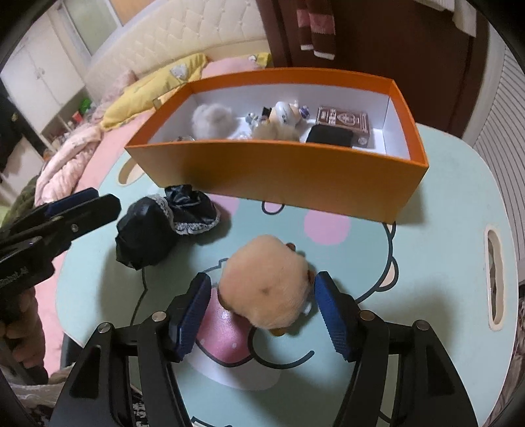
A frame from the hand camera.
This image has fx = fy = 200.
(1) How wide should I open the fingers to get around the tan plush toy located at column 265, row 283 (centimetres)? Roughly is fine.
Solution: 5
(2) What is the true 3D distance from the tan plush toy located at column 265, row 283 to the orange box located at column 370, row 183 (centimetres)? Roughly is fine.
Solution: 9
